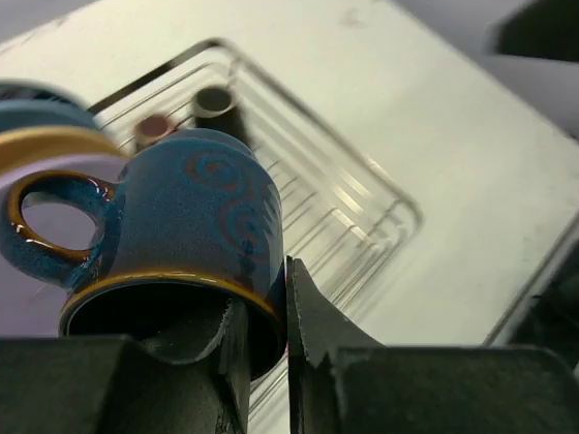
Compute the depth of pixel (404, 277) in camera coordinates.
Answer: 47.3cm
How far do you reckon pixel (89, 124) is from the blue cup seen at (177, 222)?
Answer: 25.7cm
Measure pixel (482, 341) to pixel (343, 180), straight line.
Answer: 25.0cm
What's the distance between pixel (404, 277) and pixel (55, 189)?
Answer: 40.9cm
The blue cup seen at (177, 222) is less than 25cm from camera, true?
Answer: Yes
